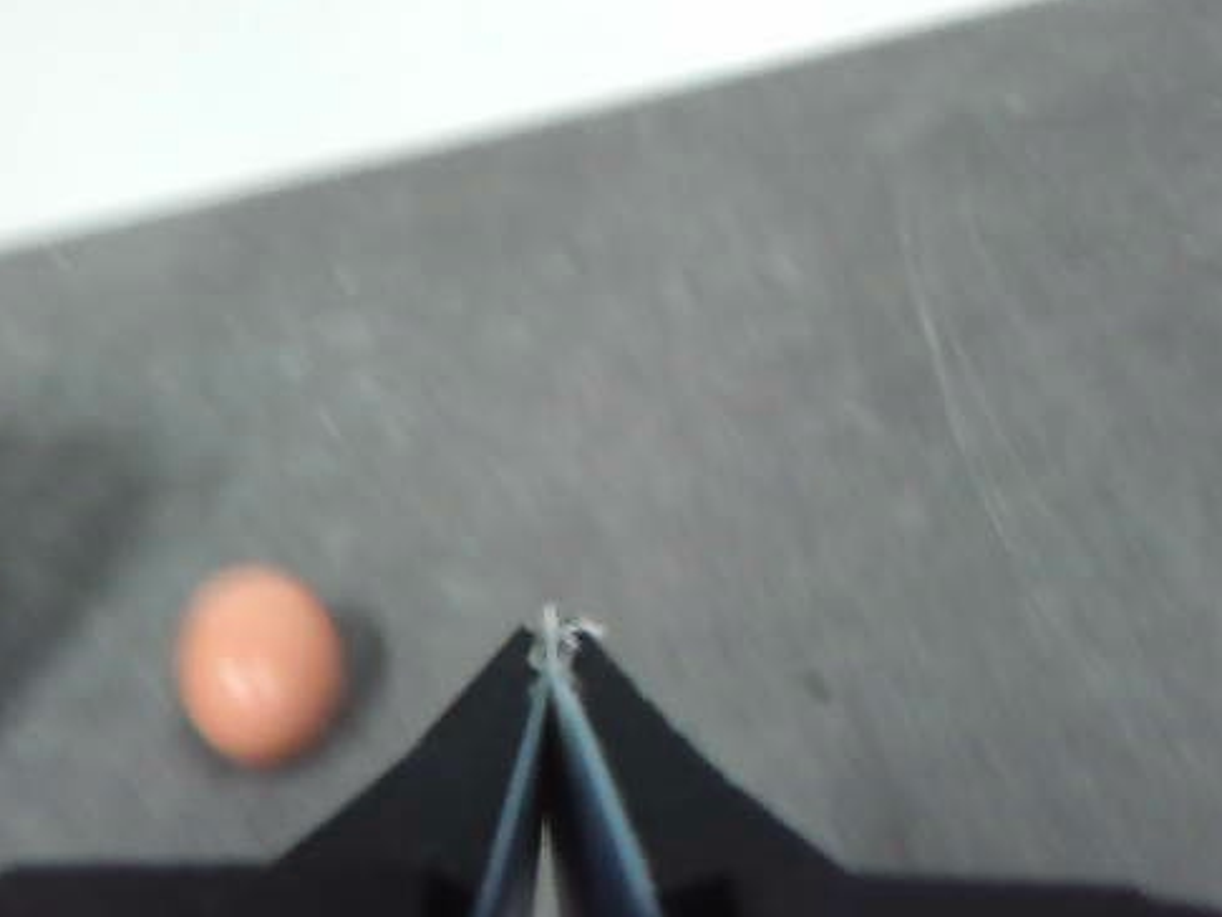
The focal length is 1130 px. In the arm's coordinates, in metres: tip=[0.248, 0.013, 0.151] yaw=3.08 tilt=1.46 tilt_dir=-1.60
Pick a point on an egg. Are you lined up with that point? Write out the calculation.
Egg: pixel (260, 666)
Spot straight below the gripper: below the picture
Gap right in the picture ≈ -0.101 m
Gap up in the picture ≈ 0.132 m
Picture right, in the arm's axes = (cos(yaw), sin(yaw)) = (cos(3.08), sin(3.08)) = (-0.998, 0.062)
Picture up, in the arm's axes = (-sin(yaw), cos(yaw)) = (-0.062, -0.998)
Move = gap right × picture right + gap up × picture up = -0.101 × (-0.998, 0.062) + 0.132 × (-0.062, -0.998) = (0.093, -0.138) m
New position = tip + move = (0.248, 0.013) + (0.093, -0.138) = (0.341, -0.125) m
Distance to move = √(0.093² + (-0.138)²) = 0.166 m
Lined up (within 0.02 m)? 0.166 ≥ 0.02, so no
